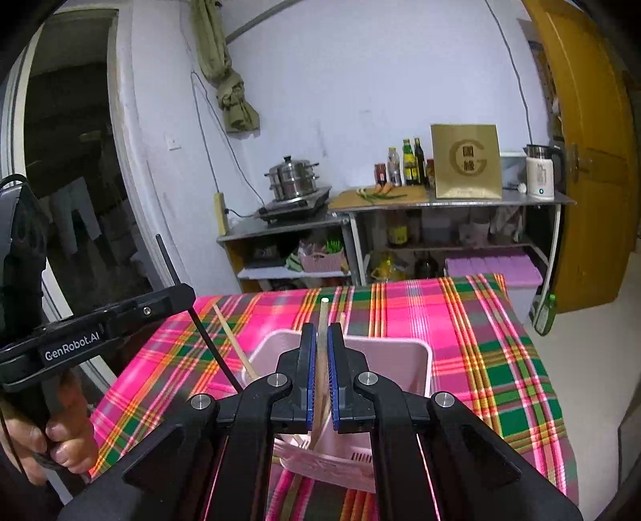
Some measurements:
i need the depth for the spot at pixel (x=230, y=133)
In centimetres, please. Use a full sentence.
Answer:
Along the camera's viewing axis, the spot at pixel (x=230, y=133) is 132.9 cm out.
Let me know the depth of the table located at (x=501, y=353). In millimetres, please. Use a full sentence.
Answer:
The camera is separated from the table located at (x=501, y=353) by 265 mm.
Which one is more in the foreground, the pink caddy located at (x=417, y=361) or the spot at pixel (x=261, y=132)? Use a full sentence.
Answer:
Measured from the camera, the closer of the pink caddy located at (x=417, y=361) and the spot at pixel (x=261, y=132) is the pink caddy located at (x=417, y=361).
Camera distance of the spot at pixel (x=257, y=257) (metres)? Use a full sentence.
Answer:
Along the camera's viewing axis, the spot at pixel (x=257, y=257) is 1.402 m out.
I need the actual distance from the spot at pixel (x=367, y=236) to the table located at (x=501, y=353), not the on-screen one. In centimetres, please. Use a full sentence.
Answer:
distance from the spot at pixel (x=367, y=236) to the table located at (x=501, y=353) is roughly 110.5 cm
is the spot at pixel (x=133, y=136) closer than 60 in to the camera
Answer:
Yes.
